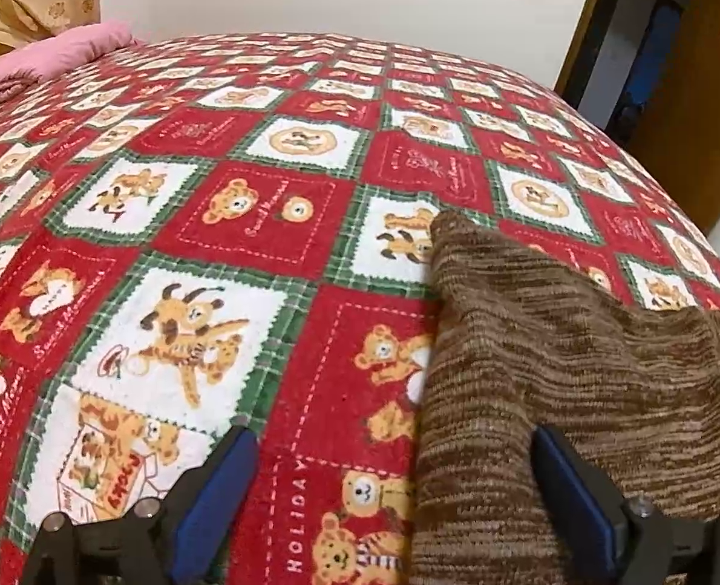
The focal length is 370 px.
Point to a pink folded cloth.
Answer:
(49, 63)

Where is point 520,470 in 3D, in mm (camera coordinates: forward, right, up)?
(90, 45, -50)

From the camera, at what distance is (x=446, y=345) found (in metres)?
0.127

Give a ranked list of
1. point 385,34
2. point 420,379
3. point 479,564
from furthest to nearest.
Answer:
point 385,34 > point 420,379 > point 479,564

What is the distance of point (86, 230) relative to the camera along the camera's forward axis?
171mm

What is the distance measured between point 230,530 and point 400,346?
9.1 centimetres

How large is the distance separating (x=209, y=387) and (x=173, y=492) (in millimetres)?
49

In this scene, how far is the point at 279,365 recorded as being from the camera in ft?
0.423

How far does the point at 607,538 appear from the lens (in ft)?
0.173

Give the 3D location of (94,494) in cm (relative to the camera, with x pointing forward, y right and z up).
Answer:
(8.1, -8.5, -5.9)

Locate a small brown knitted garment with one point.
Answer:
(569, 396)

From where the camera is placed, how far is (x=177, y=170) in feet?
0.733

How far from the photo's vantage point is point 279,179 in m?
0.226

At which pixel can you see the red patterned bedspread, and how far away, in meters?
(255, 233), 0.183 meters

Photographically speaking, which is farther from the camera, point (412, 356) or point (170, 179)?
point (170, 179)

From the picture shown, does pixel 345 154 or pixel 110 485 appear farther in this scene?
pixel 345 154

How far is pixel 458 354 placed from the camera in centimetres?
12.0

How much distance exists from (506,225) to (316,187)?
0.125 meters

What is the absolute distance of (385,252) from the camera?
0.185 metres

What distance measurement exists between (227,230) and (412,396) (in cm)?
12.4
